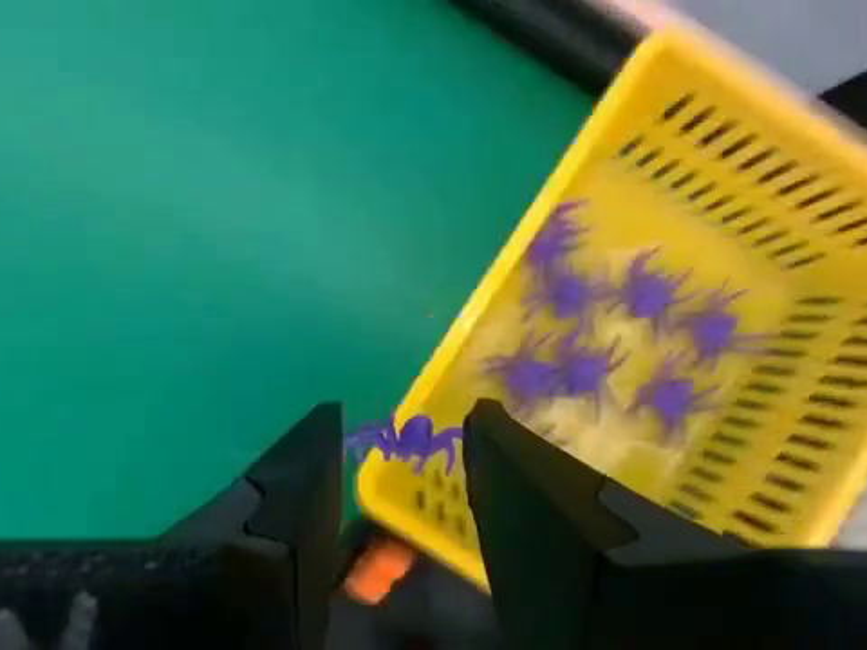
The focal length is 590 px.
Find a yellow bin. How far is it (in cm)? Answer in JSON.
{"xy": [708, 289], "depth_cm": 19.9}
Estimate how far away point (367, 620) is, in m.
0.200
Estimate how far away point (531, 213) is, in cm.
15.1
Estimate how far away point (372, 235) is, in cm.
22.1
